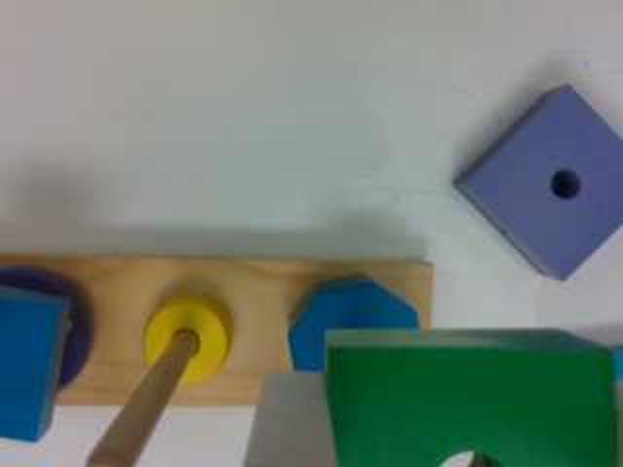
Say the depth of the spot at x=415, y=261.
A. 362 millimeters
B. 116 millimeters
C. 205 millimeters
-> A. 362 millimeters
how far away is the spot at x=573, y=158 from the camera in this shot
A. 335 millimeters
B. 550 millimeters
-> A. 335 millimeters
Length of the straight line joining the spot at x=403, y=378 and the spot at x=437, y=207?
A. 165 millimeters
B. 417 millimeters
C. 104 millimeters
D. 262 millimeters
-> D. 262 millimeters
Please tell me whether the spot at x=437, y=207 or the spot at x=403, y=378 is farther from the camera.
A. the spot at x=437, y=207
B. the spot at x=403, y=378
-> A. the spot at x=437, y=207
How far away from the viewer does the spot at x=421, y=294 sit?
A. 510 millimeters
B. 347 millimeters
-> B. 347 millimeters
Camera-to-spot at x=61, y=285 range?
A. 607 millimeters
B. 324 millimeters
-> B. 324 millimeters
